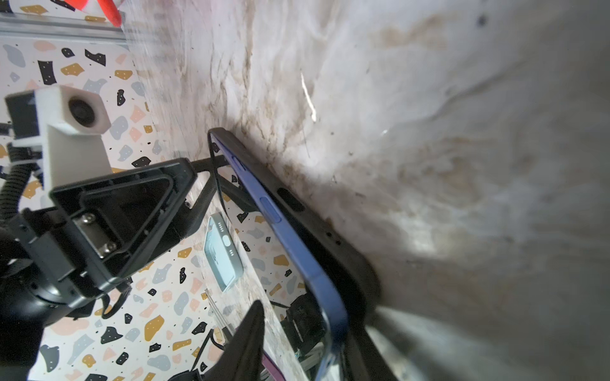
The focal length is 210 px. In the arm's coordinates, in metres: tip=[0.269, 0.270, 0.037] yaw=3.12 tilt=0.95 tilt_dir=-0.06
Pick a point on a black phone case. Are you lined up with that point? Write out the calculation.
Black phone case: pixel (344, 264)
Where the gripper would land if lowered straight down: (333, 286)
Offset right in the picture ≈ 0.013 m
Offset up in the picture ≈ 0.028 m
Picture right, in the arm's axes = (cos(yaw), sin(yaw)) = (cos(3.12), sin(3.12)) = (-1.000, 0.022)
Picture up, in the arm's axes = (-sin(yaw), cos(yaw)) = (-0.022, -1.000)
Move = offset right × picture right + offset up × picture up = 0.013 × (-1.000, 0.022) + 0.028 × (-0.022, -1.000) = (-0.014, -0.028) m
New position = tip + move = (0.269, 0.270) + (-0.014, -0.028) = (0.255, 0.242) m
Length of the move = √((-0.014)² + (-0.028)²) = 0.031 m
Lined up (within 0.02 m)? 0.031 ≥ 0.02, so no
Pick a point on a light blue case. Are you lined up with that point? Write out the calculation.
Light blue case: pixel (233, 266)
Where the gripper would land if lowered straight down: (333, 286)
Offset right in the picture ≈ -0.133 m
Offset up in the picture ≈ -0.084 m (as if seen from straight overhead; perspective puts the point's pixel above the landing spot)
Picture right, in the arm's axes = (cos(yaw), sin(yaw)) = (cos(3.12), sin(3.12)) = (-1.000, 0.022)
Picture up, in the arm's axes = (-sin(yaw), cos(yaw)) = (-0.022, -1.000)
Move = offset right × picture right + offset up × picture up = -0.133 × (-1.000, 0.022) + (-0.084) × (-0.022, -1.000) = (0.135, 0.081) m
New position = tip + move = (0.269, 0.270) + (0.135, 0.081) = (0.404, 0.351) m
Length of the move = √(0.135² + 0.081²) = 0.157 m
Lined up (within 0.02 m)? 0.157 ≥ 0.02, so no
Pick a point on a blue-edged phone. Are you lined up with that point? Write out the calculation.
Blue-edged phone: pixel (333, 314)
Where the gripper would land if lowered straight down: (333, 286)
Offset right in the picture ≈ 0.022 m
Offset up in the picture ≈ 0.023 m (as if seen from straight overhead; perspective puts the point's pixel below the landing spot)
Picture right, in the arm's axes = (cos(yaw), sin(yaw)) = (cos(3.12), sin(3.12)) = (-1.000, 0.022)
Picture up, in the arm's axes = (-sin(yaw), cos(yaw)) = (-0.022, -1.000)
Move = offset right × picture right + offset up × picture up = 0.022 × (-1.000, 0.022) + 0.023 × (-0.022, -1.000) = (-0.023, -0.023) m
New position = tip + move = (0.269, 0.270) + (-0.023, -0.023) = (0.246, 0.247) m
Length of the move = √((-0.023)² + (-0.023)²) = 0.033 m
Lined up (within 0.02 m)? 0.033 ≥ 0.02, so no
